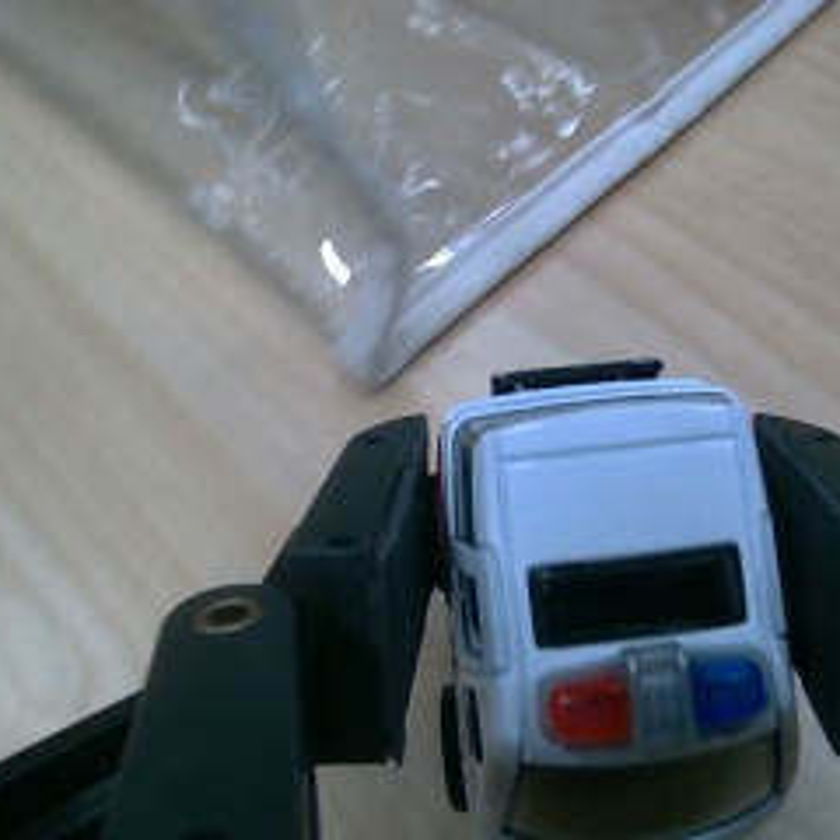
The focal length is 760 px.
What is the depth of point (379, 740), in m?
0.071
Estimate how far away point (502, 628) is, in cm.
7.3
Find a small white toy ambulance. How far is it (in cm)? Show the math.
Pixel: (617, 708)
Opposite edges: (453, 598), (778, 598)
Span in pixels = 778 - 453 = 325 px
Physical span ≈ 3.3 cm
Depth = focal length * physical span / span in pixels = 760 * 3.3 / 325 = 7.7 cm
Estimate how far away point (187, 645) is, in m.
0.061
